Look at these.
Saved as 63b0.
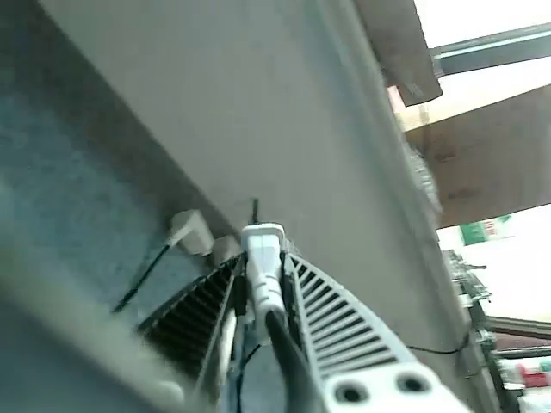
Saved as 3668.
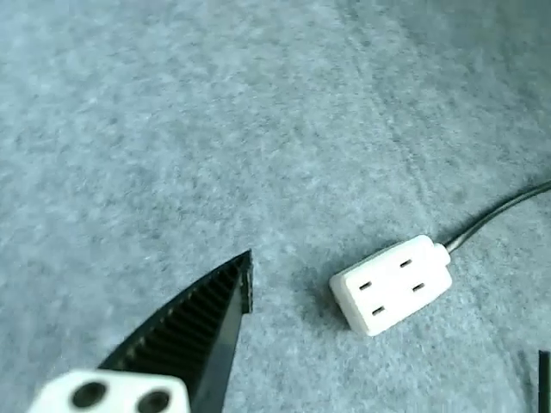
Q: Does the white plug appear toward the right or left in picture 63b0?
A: left
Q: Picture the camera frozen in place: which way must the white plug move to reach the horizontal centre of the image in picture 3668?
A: left
